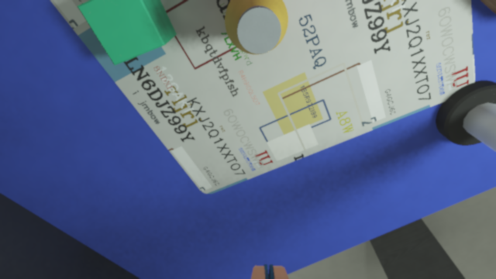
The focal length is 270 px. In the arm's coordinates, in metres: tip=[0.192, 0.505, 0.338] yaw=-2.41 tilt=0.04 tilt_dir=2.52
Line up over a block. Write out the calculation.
Block: at (128, 26)
Going straight down, the gripper lands at: (250, 65)
Error right in the picture ~ -0.118 m
Error up in the picture ~ 0.051 m
Picture right, in the arm's axes = (cos(yaw), sin(yaw)) = (cos(-2.41), sin(-2.41)) = (-0.744, -0.668)
Picture up, in the arm's axes = (-sin(yaw), cos(yaw)) = (0.668, -0.744)
Move = error right * picture right + error up * picture up = -0.118 * (-0.744, -0.668) + 0.051 * (0.668, -0.744) = (0.122, 0.041) m
New position = tip + move = (0.192, 0.505) + (0.122, 0.041) = (0.314, 0.546) m
Distance to move = sqrt(0.122**2 + 0.041**2) = 0.129 m
Lined up already (within 0.02 m)? 0.129 >= 0.02, so no
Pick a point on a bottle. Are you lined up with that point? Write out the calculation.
Bottle: at (256, 24)
Going straight down, the gripper lands at: (250, 65)
Error right in the picture ~ -0.001 m
Error up in the picture ~ 0.067 m
Picture right, in the arm's axes = (cos(yaw), sin(yaw)) = (cos(-2.41), sin(-2.41)) = (-0.744, -0.668)
Picture up, in the arm's axes = (-sin(yaw), cos(yaw)) = (0.668, -0.744)
Move = error right * picture right + error up * picture up = -0.001 * (-0.744, -0.668) + 0.067 * (0.668, -0.744) = (0.046, -0.049) m
New position = tip + move = (0.192, 0.505) + (0.046, -0.049) = (0.238, 0.456) m
Distance to move = sqrt(0.046**2 + (-0.049)**2) = 0.067 m
Lined up (within 0.02 m)? 0.067 >= 0.02, so no
